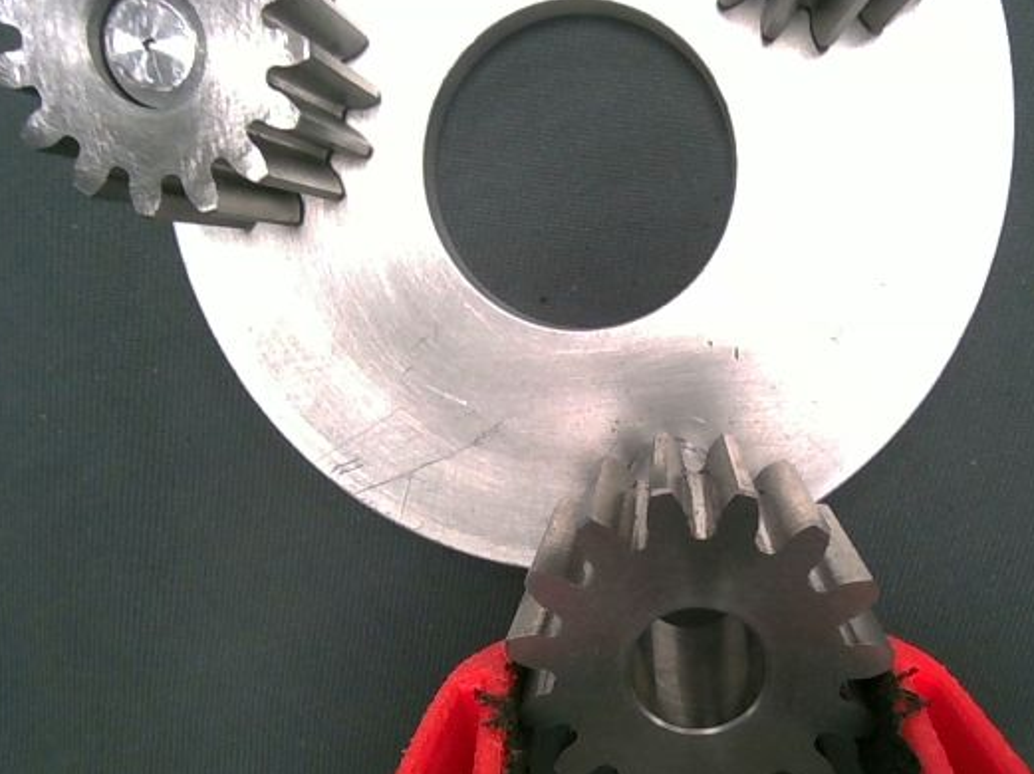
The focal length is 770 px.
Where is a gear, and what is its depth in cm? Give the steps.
Position in the image: (711, 592)
Edges: (534, 566), (858, 703)
Span in the image = √((858 − 534)² + (703 − 566)²) = 352 px
True span ≈ 3.8 cm
Distance from the camera = focal length × true span / span in the image = 770 × 3.8 / 352 = 8.3 cm
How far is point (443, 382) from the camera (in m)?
0.136
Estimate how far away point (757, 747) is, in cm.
8.6
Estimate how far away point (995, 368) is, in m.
0.136
